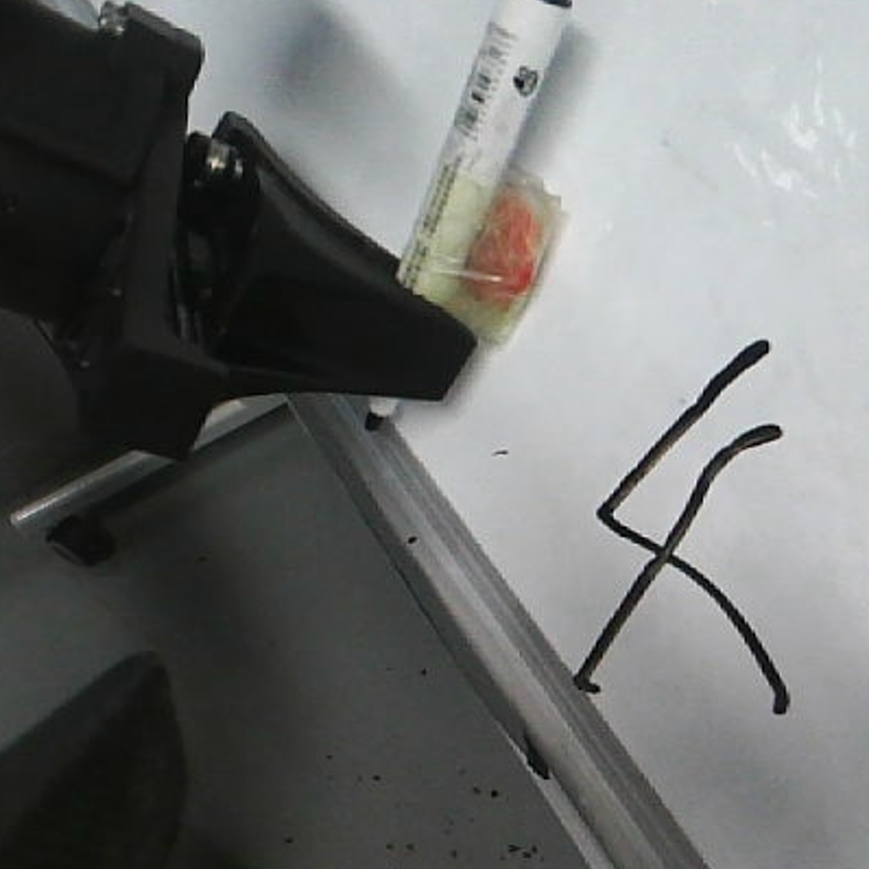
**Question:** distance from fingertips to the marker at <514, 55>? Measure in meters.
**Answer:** 0.182 meters in a straight line.

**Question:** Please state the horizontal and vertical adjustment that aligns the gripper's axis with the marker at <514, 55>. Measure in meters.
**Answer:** Shift 0.003 meters left and 0.066 meters up.

